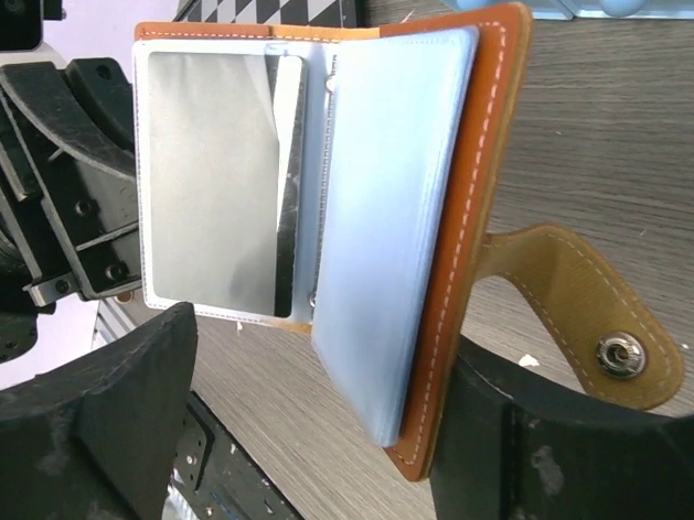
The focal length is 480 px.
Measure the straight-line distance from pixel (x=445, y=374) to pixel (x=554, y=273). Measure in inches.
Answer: Around 1.5 in
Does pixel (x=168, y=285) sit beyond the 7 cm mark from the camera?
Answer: Yep
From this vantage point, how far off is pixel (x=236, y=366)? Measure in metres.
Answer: Around 0.450 m
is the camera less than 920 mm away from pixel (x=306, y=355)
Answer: Yep
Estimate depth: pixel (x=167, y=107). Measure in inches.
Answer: Around 5.4 in
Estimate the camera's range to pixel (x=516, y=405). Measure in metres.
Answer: Around 0.075 m
